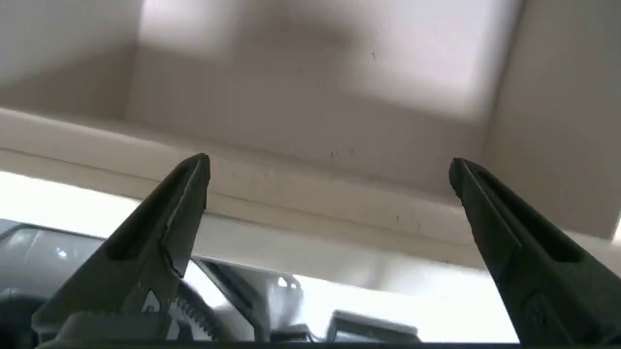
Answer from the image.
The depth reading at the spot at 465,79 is 31 centimeters.
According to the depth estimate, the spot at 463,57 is 31 centimeters from the camera.
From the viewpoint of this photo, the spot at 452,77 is 31 centimeters away.
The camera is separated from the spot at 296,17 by 30 centimeters.
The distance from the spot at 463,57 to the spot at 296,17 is 17 centimeters.
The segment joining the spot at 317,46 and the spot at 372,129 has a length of 10 centimeters.
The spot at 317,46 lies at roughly 30 centimeters from the camera.
